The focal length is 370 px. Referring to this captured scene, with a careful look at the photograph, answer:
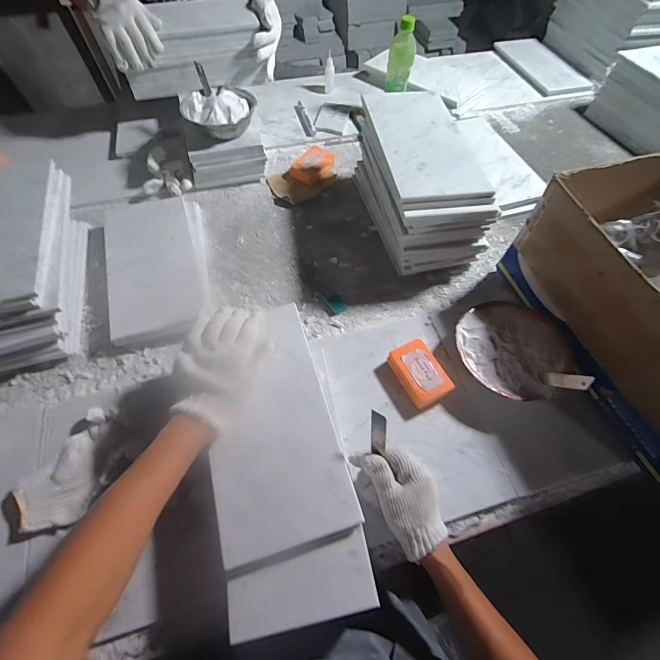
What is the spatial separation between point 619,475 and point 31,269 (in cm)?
86.6

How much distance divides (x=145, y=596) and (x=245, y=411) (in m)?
0.244

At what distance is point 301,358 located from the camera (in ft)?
1.616

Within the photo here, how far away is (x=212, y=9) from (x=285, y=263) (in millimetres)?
646

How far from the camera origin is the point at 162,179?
0.769 m

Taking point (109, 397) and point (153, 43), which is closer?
point (109, 397)

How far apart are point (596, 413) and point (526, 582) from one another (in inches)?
41.65

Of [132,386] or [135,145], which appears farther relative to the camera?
[135,145]

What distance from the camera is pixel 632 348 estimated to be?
46.4 centimetres

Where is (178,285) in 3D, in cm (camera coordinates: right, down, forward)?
(-26.1, -7.6, 63.1)

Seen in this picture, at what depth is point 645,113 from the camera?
2.935ft

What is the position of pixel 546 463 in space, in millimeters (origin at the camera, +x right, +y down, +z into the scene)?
(309, 191, 523)

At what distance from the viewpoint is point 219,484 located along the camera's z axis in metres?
0.408

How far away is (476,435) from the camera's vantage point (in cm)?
52.9

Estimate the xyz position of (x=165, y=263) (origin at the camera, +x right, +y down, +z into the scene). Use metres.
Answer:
(-0.293, -0.118, 0.650)

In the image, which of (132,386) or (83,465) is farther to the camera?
(132,386)

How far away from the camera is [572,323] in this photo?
0.546m

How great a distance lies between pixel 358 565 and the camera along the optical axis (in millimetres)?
392

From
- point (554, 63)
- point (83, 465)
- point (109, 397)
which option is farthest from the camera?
point (554, 63)

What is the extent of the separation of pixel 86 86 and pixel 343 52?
1.261m

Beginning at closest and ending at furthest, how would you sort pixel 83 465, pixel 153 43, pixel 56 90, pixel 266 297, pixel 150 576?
pixel 150 576 → pixel 83 465 → pixel 266 297 → pixel 153 43 → pixel 56 90

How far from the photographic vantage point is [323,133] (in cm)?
92.1

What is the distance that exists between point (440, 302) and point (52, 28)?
1.995 m
